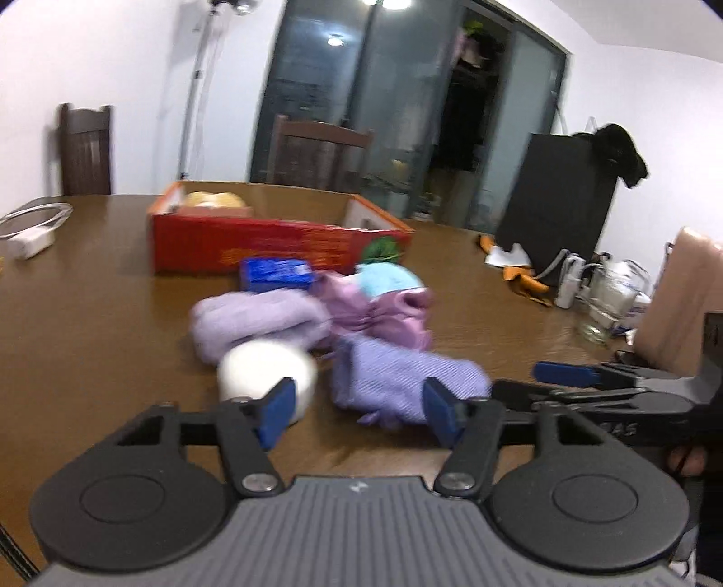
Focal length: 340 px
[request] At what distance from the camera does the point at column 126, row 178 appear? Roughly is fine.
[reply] around 4 feet
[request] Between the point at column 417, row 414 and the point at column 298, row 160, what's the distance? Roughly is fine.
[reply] around 5 feet
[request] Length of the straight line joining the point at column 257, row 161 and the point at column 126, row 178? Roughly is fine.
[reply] around 3 feet
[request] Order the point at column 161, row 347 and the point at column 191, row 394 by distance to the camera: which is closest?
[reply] the point at column 191, row 394
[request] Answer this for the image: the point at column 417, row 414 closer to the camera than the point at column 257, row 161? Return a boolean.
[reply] true
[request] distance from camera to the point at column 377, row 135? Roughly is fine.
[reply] around 7 feet
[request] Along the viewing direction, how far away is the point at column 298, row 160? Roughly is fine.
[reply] around 4 feet
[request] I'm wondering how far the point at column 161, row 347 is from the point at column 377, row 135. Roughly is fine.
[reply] around 7 feet
